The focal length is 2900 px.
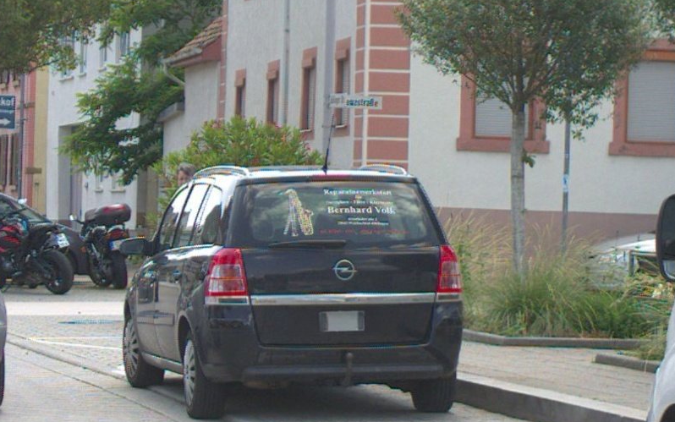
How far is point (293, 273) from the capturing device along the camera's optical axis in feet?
58.8

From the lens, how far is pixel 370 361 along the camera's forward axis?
58.9 ft

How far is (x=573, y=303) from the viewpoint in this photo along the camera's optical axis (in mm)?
26096

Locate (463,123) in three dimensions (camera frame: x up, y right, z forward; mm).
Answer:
(1269, 1824, 42353)

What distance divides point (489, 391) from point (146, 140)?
4280cm

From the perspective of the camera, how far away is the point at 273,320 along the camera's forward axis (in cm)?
1786

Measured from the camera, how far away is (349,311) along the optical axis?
17.9m

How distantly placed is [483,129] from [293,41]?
8365mm

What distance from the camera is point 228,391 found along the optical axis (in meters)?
18.3

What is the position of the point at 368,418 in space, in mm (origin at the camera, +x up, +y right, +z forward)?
(-1298, 195, 18287)

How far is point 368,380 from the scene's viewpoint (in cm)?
1790

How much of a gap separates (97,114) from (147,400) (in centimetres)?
5486

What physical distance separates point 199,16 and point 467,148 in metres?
21.1

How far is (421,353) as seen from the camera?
17969 millimetres

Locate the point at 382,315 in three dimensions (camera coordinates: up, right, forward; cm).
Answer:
(-64, 28, 1797)

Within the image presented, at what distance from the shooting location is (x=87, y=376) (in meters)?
22.5
